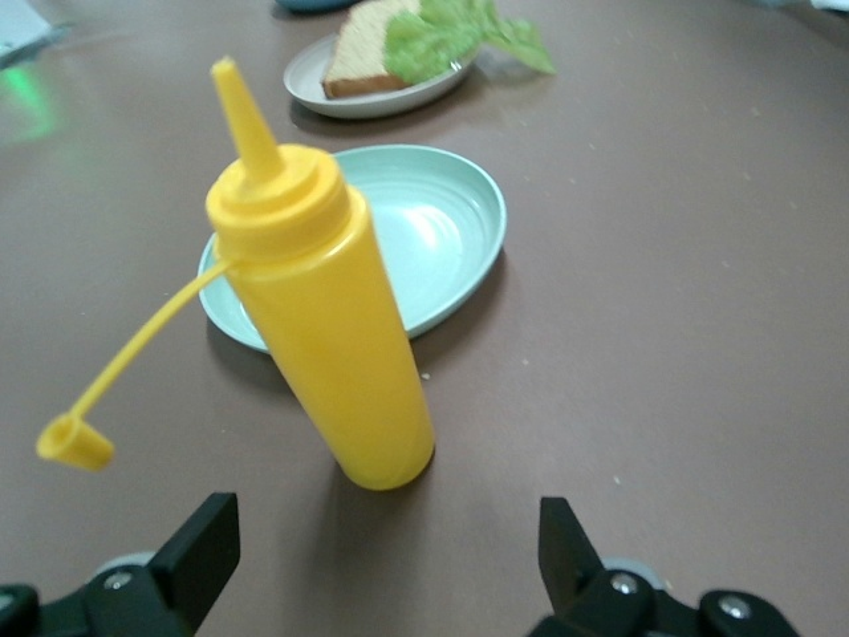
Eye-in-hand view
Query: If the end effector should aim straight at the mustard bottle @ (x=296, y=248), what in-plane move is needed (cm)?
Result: Roughly 2.3 cm left and 8.1 cm up.
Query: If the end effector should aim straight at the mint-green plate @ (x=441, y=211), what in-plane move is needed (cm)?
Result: Roughly 2.2 cm right and 11.2 cm up.
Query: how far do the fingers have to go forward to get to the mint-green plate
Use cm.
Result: About 20.7 cm, forward only.
